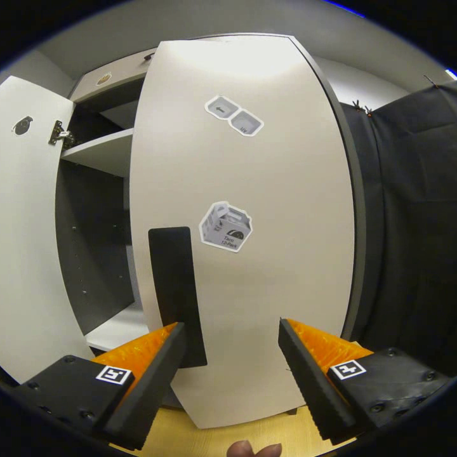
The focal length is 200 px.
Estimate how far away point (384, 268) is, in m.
0.82
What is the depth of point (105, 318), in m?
0.41
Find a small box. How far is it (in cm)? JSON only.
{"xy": [225, 227], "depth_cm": 22.1}
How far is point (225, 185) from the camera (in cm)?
21.8
